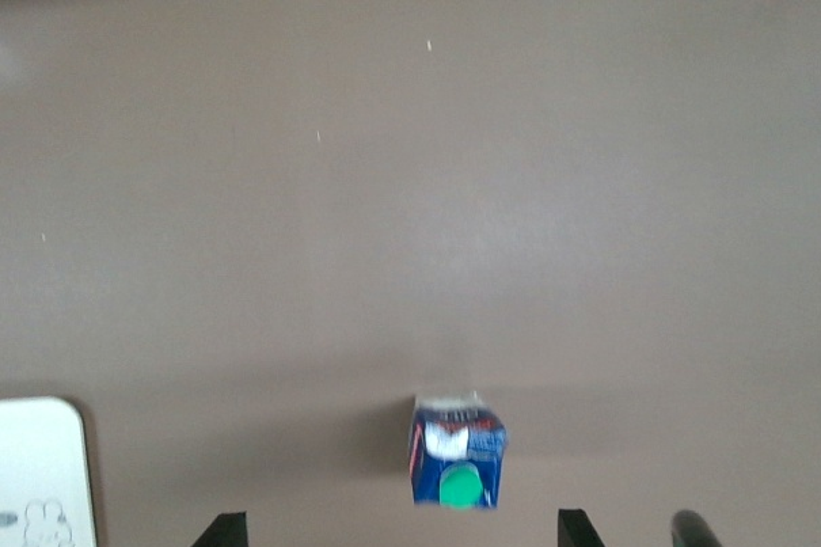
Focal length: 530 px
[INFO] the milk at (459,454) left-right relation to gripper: right
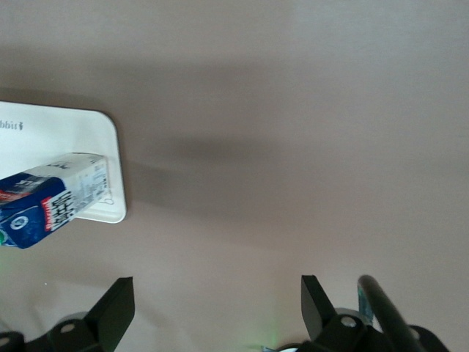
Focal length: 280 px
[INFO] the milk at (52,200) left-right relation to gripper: left
